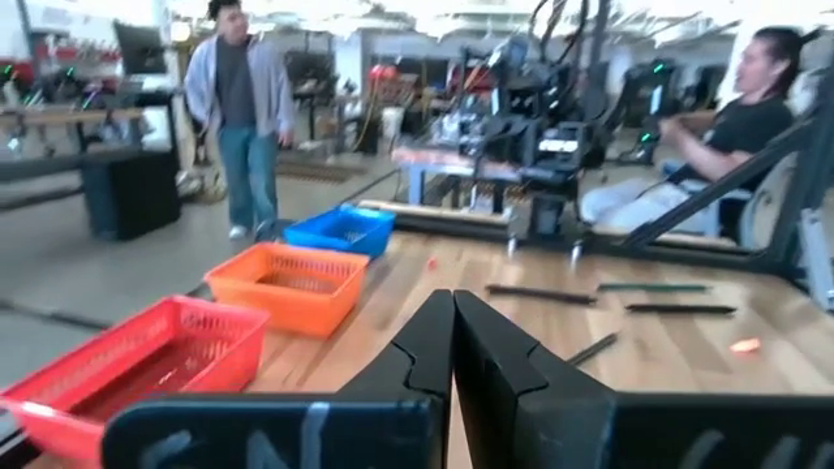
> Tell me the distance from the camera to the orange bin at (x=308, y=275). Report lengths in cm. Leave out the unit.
53.7
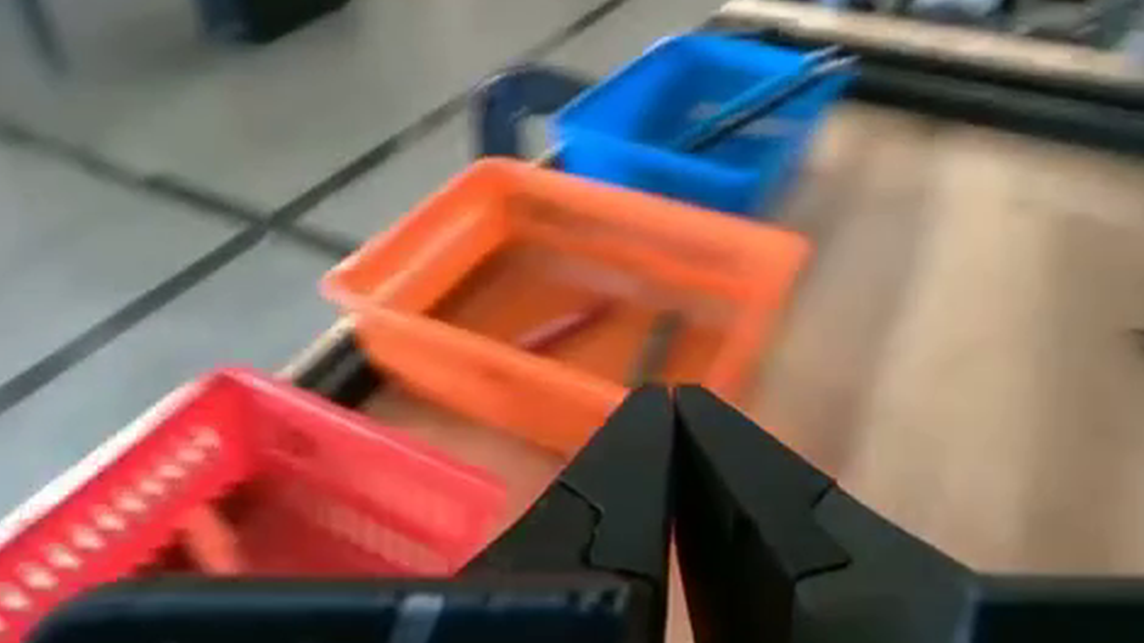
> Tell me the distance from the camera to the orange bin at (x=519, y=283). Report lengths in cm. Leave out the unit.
37.2
